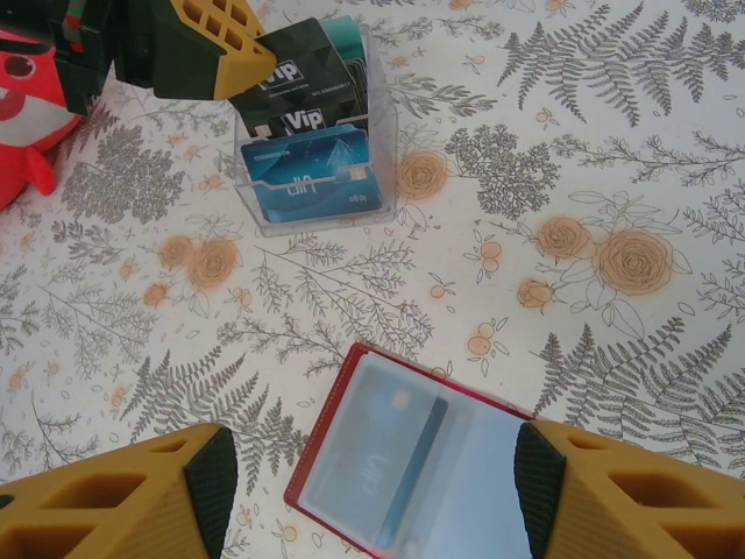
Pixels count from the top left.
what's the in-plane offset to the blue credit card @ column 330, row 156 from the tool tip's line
Left by 3.0 cm / up by 1.0 cm.

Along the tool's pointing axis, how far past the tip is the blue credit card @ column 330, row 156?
24.0 cm.

